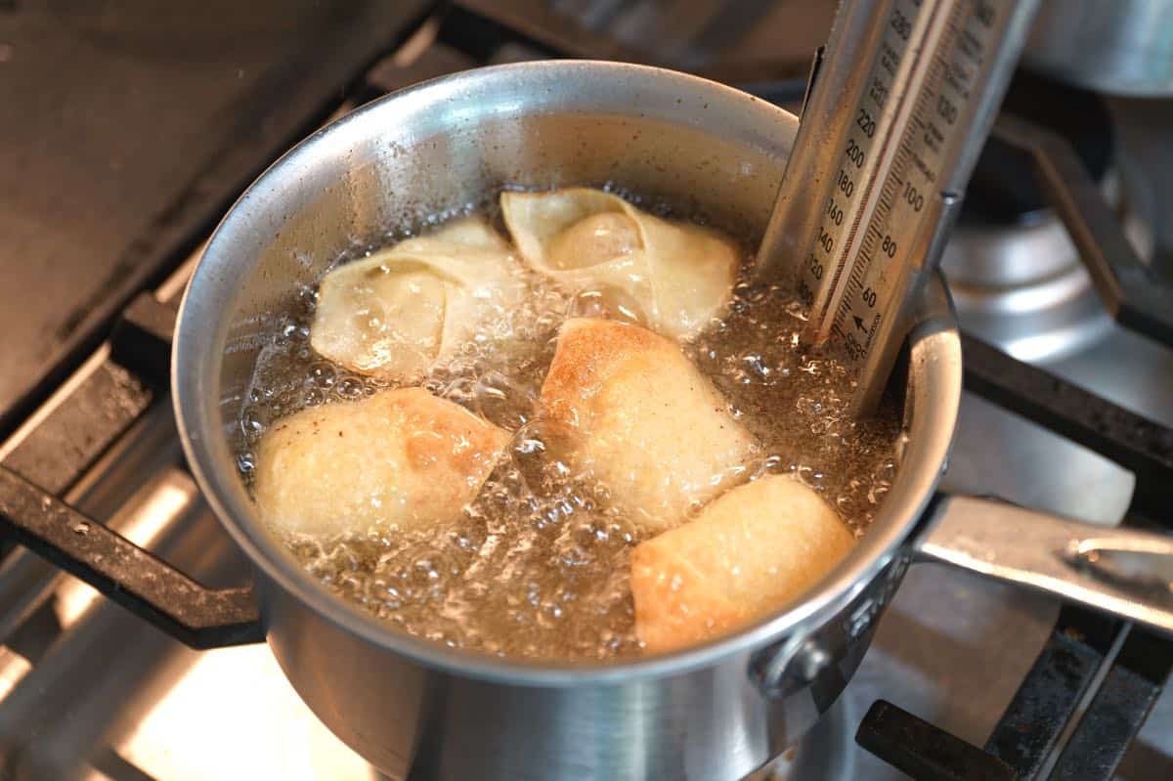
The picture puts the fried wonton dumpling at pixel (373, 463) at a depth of 0.405 metres.
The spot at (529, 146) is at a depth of 0.469 metres.
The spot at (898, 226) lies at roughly 0.391 metres from the camera.
